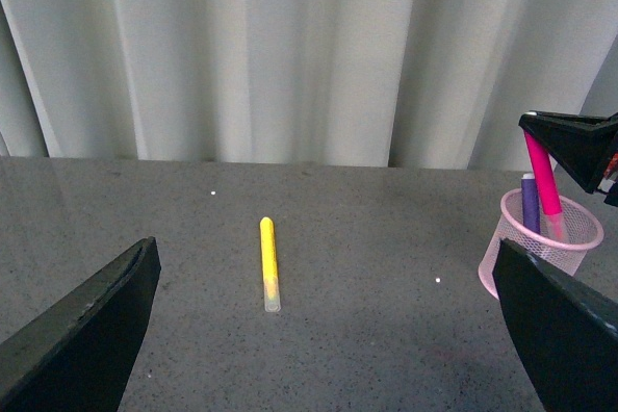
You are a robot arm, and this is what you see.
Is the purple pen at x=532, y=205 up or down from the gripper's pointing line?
Go down.
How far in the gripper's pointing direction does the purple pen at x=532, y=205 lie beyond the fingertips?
Looks like 25.9 cm.
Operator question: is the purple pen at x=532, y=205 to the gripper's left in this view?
No
